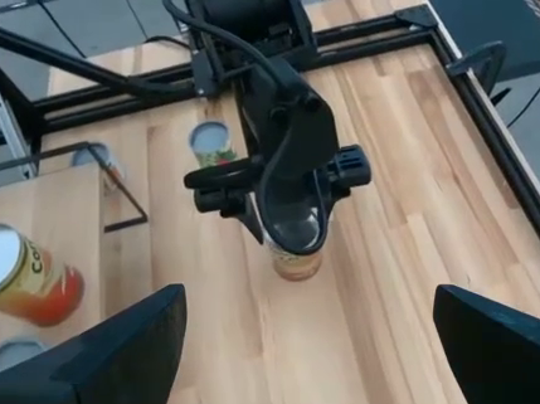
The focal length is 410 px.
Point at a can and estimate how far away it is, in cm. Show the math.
Pixel: (5, 274)
Edges: (2, 311), (27, 240)
Size in pixels = √((27 - 2)² + (311 - 240)²) = 75 px
Actual size ≈ 6.6 cm
Depth = focal length × actual size / size in pixels = 410 × 6.6 / 75 = 36.1 cm
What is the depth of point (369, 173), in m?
0.416
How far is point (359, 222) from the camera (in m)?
0.589
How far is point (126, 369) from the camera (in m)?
0.073
